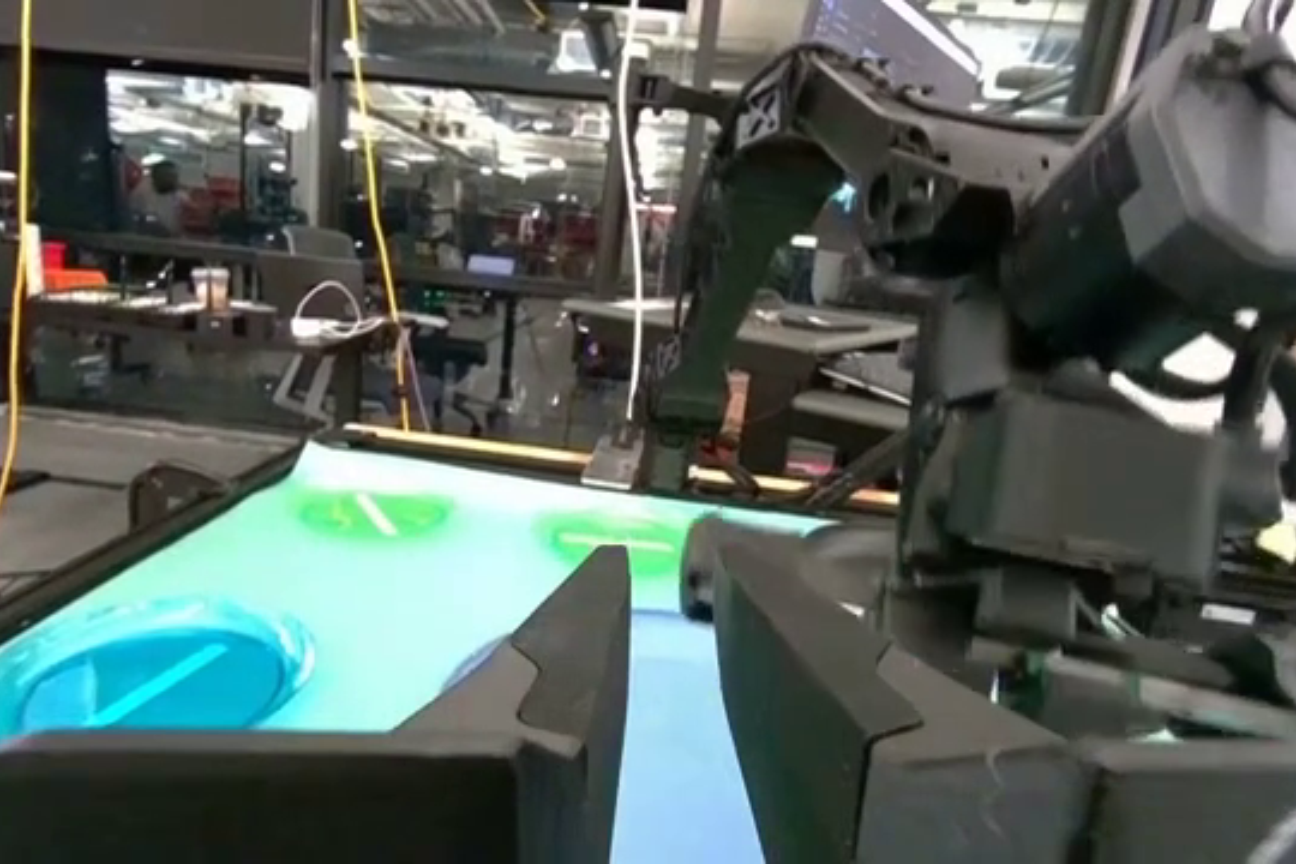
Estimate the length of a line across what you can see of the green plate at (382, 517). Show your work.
Physical size ~ 12.3 cm
Opposite edges: (298, 513), (446, 519)
Apparent size = sqrt((446 - 298)**2 + (519 - 513)**2) = 148 px
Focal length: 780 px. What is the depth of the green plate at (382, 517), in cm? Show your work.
Depth = focal length * physical size / apparent size = 780 * 12.3 / 148 = 64.8 cm
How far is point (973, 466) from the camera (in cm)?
22.2
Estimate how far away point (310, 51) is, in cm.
295.7
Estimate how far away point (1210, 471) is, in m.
0.198
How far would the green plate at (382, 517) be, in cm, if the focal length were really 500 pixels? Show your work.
Depth = focal length * physical size / apparent size = 500 * 12.3 / 148 = 41.6 cm
